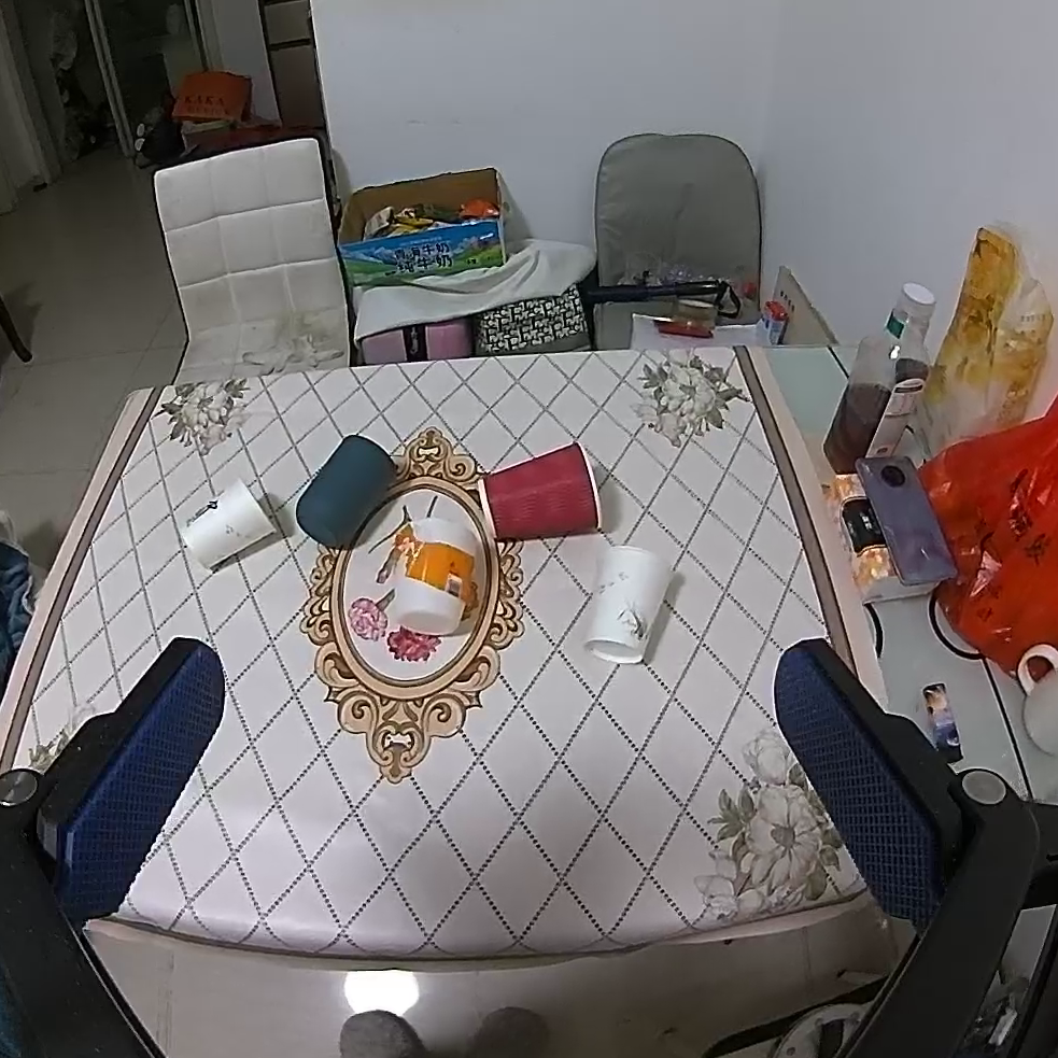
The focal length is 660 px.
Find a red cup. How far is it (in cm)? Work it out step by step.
Pixel: (548, 496)
Edge pixels: (488, 522), (595, 482)
Size in the image = √((595 − 488)² + (522 − 482)²) = 114 px
Physical size ≈ 11.2 cm
Depth = focal length × physical size ÷ size in the image = 660 × 11.2 ÷ 114 = 64.8 cm
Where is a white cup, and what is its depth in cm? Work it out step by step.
Pixel: (632, 579)
Edge pixels: (606, 660), (640, 548)
Size in the image = √((640 − 606)² + (660 − 548)²) = 117 px
Physical size ≈ 10.5 cm
Depth = focal length × physical size ÷ size in the image = 660 × 10.5 ÷ 117 = 59.2 cm
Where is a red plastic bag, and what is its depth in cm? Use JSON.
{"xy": [1027, 502], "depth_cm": 48.0}
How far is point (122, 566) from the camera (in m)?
0.668
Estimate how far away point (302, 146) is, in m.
1.262
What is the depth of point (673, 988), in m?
0.867
